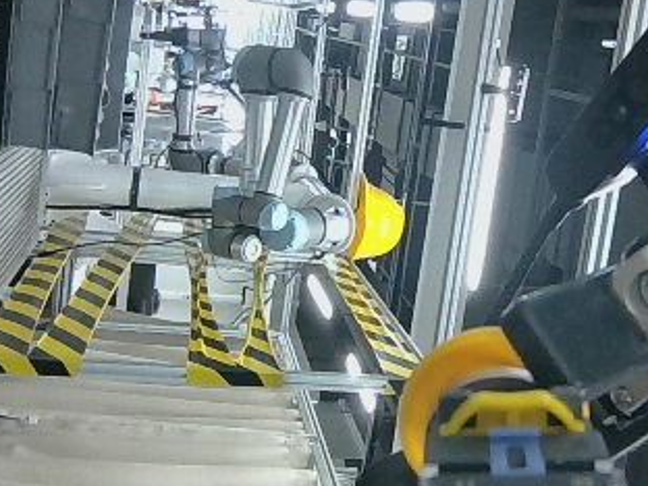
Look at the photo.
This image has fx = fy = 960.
How far is point x=25, y=439 beyond point x=561, y=430 as seen from the camera in m?
About 2.74 meters.
how far between point x=82, y=466 and point x=50, y=410
(in m)
About 0.33 meters.
Check whether point x=50, y=410 lies at a greater depth than point x=32, y=376. (Y/N)
Y.
